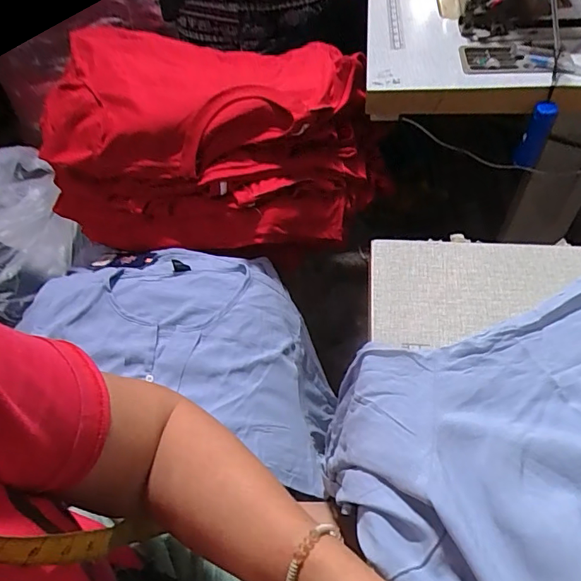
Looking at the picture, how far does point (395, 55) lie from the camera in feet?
2.43

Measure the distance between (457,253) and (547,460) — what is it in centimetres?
20.7

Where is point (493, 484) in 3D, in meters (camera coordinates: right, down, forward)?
(0.128, 0.122, 0.300)

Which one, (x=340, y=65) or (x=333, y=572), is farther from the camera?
(x=340, y=65)

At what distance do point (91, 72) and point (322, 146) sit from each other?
40.3cm

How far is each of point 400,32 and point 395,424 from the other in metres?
0.73

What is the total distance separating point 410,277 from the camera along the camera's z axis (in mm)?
435

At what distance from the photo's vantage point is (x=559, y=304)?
1.308ft

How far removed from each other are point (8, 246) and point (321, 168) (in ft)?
2.76

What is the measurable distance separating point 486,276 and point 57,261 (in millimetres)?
1088

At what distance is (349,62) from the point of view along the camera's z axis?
2.334 ft

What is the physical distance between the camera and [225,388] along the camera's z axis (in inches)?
25.15

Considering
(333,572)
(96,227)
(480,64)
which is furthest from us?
(96,227)

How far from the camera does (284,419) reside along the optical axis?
0.64 m

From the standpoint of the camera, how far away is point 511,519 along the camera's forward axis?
0.28 m

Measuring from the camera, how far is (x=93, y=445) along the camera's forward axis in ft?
0.95

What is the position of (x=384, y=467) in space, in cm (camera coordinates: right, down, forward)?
(6.3, 11.8, 31.8)

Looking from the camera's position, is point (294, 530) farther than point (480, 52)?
No

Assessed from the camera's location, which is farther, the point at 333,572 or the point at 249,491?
the point at 249,491

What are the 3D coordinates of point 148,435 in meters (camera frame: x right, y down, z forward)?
(-0.099, 0.101, 0.330)

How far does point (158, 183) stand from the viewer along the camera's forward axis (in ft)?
2.41

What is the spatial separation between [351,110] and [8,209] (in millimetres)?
879

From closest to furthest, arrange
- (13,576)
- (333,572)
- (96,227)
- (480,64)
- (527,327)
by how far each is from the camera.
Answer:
(13,576) → (333,572) → (527,327) → (480,64) → (96,227)
